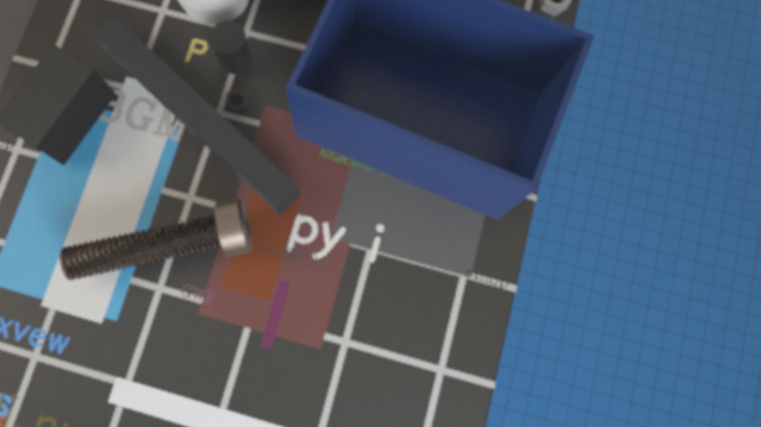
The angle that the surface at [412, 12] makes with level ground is 90 deg.
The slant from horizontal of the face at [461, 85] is 0 deg.
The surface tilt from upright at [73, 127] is 0 deg.
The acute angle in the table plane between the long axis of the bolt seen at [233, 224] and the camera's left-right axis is 14 deg.
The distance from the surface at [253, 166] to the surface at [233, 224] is 1.4 in.
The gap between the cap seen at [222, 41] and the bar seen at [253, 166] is 1.0 in.
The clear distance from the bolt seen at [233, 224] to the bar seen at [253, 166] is 0.4 in.
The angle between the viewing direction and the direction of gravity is 12 deg.
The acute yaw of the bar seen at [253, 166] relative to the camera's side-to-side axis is 43 deg.
